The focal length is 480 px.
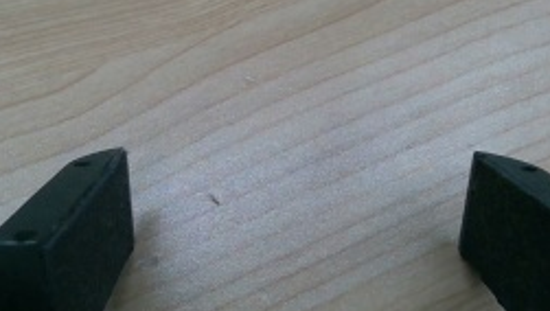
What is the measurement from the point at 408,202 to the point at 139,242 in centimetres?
6.4

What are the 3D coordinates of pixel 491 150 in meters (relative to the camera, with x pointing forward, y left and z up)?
(0.122, -0.055, 0.001)

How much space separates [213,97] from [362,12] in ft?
0.174

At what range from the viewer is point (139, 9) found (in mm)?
139

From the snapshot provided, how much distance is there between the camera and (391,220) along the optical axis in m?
0.113

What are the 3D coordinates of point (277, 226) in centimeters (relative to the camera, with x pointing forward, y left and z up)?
(11.1, 0.0, -1.6)

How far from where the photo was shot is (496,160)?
0.274 ft

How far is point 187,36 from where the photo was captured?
5.31 inches

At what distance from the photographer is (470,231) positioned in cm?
10.6

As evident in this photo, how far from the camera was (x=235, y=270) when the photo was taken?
0.105 metres

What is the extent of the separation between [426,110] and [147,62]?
0.249 feet

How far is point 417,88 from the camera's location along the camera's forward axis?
0.130 metres

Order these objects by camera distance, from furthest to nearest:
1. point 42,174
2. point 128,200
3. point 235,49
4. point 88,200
point 235,49, point 42,174, point 128,200, point 88,200

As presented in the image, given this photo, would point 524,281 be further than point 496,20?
No

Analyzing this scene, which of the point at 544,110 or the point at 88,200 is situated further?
the point at 544,110

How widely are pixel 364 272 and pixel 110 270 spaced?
5.6cm

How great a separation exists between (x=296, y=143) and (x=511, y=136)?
0.055 m

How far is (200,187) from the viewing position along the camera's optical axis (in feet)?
0.374

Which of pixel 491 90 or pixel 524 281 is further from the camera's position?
pixel 491 90

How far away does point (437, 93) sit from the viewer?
0.129 m

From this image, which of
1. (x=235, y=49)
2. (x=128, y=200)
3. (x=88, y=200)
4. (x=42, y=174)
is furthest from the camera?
(x=235, y=49)

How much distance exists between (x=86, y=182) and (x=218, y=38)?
7.2 centimetres

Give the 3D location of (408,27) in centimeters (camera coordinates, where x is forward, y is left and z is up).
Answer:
(14.0, -3.9, 3.7)
